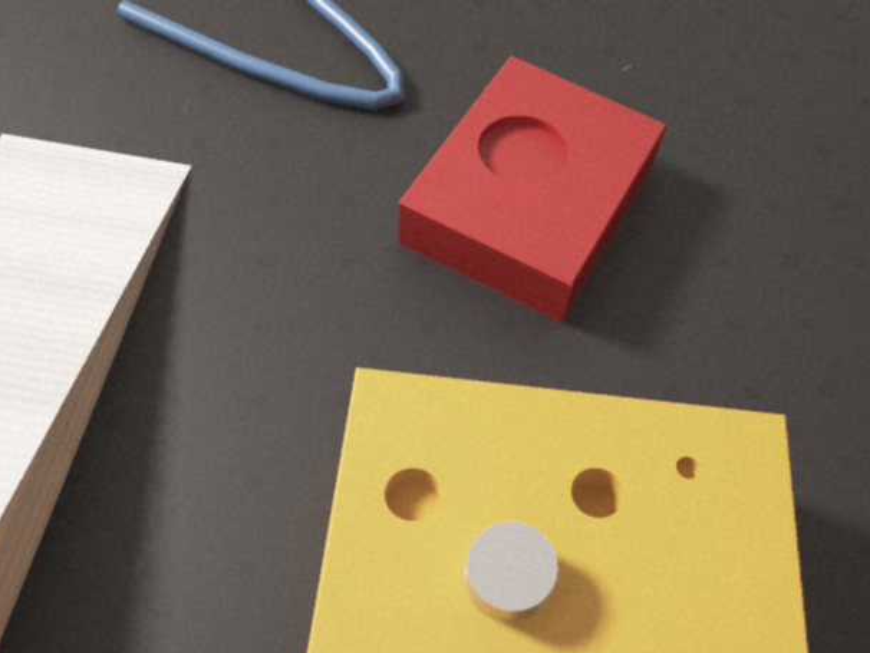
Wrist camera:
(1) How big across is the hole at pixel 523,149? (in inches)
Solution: 0.9
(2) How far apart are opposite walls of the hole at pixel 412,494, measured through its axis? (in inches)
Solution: 0.4
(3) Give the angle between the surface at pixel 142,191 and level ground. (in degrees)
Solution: 11
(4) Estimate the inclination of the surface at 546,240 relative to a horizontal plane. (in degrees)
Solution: 0
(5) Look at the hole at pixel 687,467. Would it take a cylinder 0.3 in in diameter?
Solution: no
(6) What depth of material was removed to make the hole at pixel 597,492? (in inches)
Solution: 0.3
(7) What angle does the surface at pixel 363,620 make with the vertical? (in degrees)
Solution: 90
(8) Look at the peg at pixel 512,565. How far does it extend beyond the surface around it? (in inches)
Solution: 0.3
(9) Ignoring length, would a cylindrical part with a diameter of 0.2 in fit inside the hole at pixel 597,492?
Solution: yes
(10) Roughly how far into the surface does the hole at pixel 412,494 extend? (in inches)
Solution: 0.2
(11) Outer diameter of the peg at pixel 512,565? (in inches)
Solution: 0.6
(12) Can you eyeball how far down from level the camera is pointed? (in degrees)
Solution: 58
